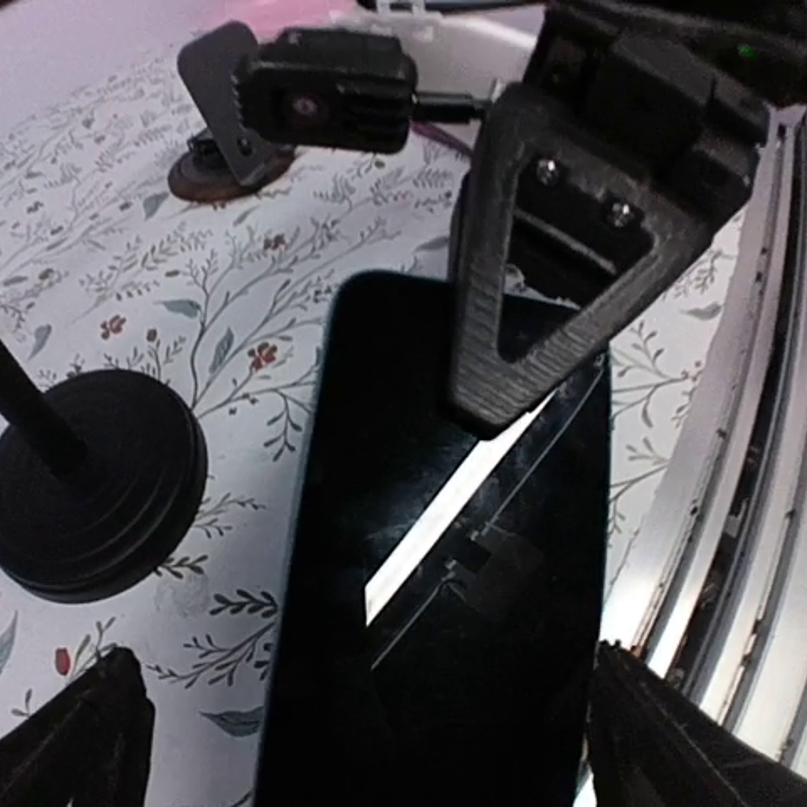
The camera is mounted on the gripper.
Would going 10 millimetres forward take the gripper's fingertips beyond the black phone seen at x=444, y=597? no
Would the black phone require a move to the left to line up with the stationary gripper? yes
